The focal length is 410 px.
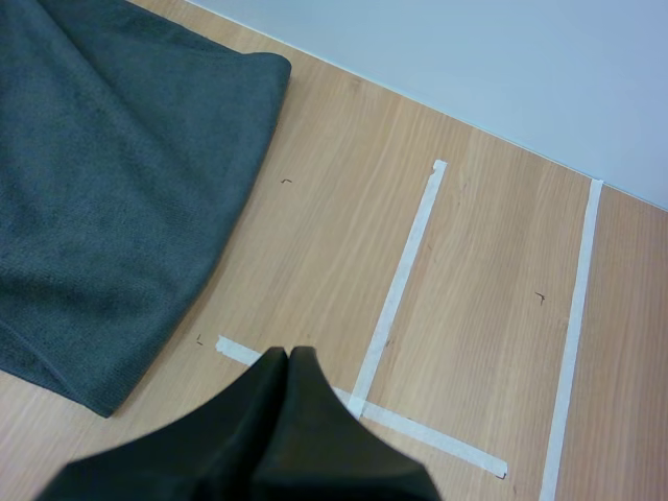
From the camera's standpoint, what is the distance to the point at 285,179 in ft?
1.22

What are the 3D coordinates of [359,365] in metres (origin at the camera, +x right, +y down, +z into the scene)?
(0.018, 0.090, 0.325)

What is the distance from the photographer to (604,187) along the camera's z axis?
42.3 centimetres

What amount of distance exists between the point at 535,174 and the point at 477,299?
0.510ft

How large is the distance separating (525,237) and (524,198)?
0.04 metres

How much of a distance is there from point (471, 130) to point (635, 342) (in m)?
0.25

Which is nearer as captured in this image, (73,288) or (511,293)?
(73,288)

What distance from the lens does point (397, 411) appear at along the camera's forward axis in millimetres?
317

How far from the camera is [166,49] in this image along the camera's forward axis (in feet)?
1.29

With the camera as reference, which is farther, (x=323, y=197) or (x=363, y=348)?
(x=323, y=197)

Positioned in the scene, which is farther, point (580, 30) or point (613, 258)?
point (613, 258)

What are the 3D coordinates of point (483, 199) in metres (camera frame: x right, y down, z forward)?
(0.143, -0.052, 0.396)

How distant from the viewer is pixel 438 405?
0.32m

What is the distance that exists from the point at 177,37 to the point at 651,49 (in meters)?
0.41

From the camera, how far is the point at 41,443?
0.28 meters

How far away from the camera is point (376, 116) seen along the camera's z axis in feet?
1.34

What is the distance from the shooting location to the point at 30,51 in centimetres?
36.7

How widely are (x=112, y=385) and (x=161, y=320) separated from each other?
5.4 cm

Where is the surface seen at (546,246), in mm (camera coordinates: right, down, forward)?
(201, -6, 389)

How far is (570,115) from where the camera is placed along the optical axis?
37.1 cm

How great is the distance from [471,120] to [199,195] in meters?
0.28
